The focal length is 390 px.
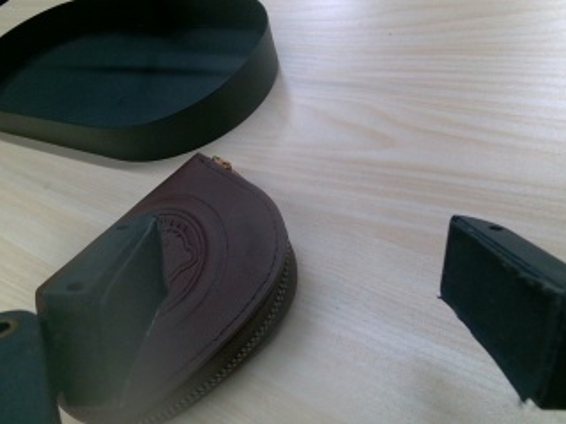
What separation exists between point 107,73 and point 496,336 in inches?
13.28

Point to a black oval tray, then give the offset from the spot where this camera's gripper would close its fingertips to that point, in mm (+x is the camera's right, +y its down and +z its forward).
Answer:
[161, 133], offset (-74, -52, 106)

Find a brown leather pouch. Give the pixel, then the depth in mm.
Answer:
(220, 257), 147 mm

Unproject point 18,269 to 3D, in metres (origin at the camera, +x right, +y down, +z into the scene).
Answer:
(-0.150, 0.033, 0.211)

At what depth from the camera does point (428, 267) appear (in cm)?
15.8

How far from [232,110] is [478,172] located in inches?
5.37

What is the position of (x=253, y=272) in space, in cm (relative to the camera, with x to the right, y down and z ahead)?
(-1.1, 2.2, 14.1)

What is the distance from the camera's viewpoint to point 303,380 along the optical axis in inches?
5.62

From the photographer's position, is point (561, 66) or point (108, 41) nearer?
point (561, 66)

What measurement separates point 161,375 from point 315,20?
0.871 feet

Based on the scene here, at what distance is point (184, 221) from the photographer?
0.160 metres

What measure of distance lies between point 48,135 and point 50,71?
0.124m

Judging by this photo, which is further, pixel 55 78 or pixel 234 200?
pixel 55 78

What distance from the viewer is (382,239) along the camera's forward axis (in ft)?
0.556

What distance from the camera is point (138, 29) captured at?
13.86 inches

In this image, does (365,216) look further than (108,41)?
No

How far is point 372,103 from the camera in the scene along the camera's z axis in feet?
0.726

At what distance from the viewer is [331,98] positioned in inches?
9.15

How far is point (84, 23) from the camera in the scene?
14.60 inches
